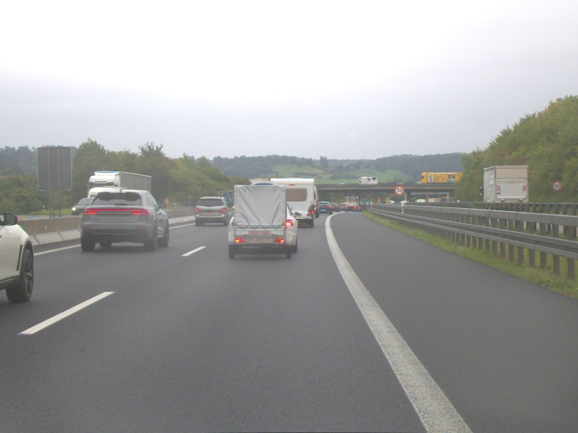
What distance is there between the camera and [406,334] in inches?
541

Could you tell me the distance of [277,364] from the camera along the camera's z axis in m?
11.2

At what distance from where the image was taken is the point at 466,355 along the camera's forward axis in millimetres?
11844

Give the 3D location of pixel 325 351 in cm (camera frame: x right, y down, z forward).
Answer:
(36, 131, 1210)

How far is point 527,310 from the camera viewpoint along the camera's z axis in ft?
54.0

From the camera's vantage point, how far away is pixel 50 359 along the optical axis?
1148 centimetres

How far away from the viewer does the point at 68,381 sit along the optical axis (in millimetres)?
10257

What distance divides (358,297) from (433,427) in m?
10.1

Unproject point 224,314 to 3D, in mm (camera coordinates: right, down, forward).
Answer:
(-819, 1245, 15766)

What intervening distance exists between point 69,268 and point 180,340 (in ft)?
42.1

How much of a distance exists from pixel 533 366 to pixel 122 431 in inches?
176

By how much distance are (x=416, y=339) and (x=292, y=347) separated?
1.61 meters

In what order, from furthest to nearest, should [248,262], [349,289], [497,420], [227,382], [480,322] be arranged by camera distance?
[248,262]
[349,289]
[480,322]
[227,382]
[497,420]

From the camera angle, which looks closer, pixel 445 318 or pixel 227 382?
pixel 227 382

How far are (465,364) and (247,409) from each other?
317cm

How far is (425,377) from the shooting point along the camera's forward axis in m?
10.5

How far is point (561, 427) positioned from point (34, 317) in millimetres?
8845

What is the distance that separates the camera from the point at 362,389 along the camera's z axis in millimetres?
9823

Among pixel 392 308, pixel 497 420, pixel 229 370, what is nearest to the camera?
pixel 497 420

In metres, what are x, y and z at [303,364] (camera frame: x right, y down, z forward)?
(0.13, 1.32, 11.13)

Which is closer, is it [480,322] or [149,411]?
[149,411]

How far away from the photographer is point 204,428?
8010mm

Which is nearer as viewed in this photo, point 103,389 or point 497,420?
point 497,420
